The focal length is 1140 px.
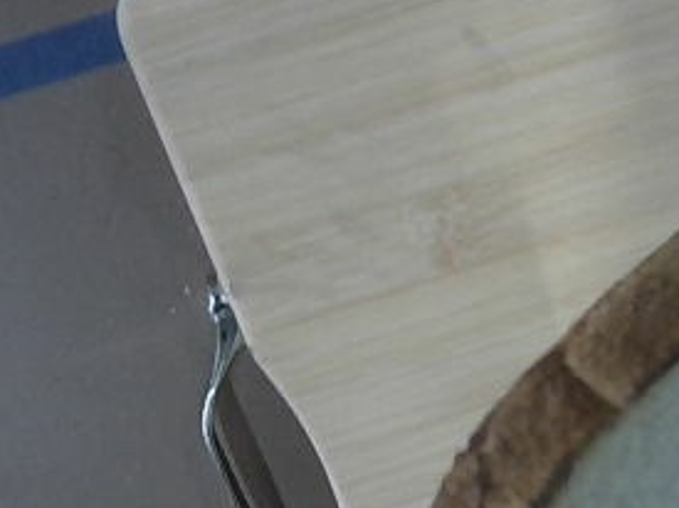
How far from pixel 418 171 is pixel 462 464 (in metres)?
0.10

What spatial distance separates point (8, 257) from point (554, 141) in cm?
11.8

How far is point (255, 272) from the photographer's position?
0.24 metres

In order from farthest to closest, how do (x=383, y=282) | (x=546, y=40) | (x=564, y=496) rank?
1. (x=383, y=282)
2. (x=546, y=40)
3. (x=564, y=496)

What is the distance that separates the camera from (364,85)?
8.87 inches

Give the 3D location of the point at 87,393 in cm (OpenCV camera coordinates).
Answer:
(-5.8, 3.2, 26.9)

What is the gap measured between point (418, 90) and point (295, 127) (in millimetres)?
25

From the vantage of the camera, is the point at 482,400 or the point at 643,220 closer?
the point at 643,220

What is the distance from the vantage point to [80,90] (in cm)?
23.5

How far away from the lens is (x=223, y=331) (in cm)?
26.4

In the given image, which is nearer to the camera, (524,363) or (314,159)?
(314,159)

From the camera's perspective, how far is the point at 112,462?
0.28 meters

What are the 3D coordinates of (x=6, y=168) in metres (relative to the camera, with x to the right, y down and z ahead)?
(-0.068, -0.017, 0.242)

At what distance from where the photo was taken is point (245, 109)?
8.88 inches

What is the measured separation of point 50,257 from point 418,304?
0.261 feet

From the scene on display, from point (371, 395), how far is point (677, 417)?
0.12 metres

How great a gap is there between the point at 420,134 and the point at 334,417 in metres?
0.07

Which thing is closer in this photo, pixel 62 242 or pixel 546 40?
pixel 546 40

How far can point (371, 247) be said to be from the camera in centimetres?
24.2

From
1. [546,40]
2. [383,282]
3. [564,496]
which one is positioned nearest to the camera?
[564,496]

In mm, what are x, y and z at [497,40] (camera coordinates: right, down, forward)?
(31, -42, 224)

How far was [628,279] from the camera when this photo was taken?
0.16 m

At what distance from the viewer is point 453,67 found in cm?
22.5
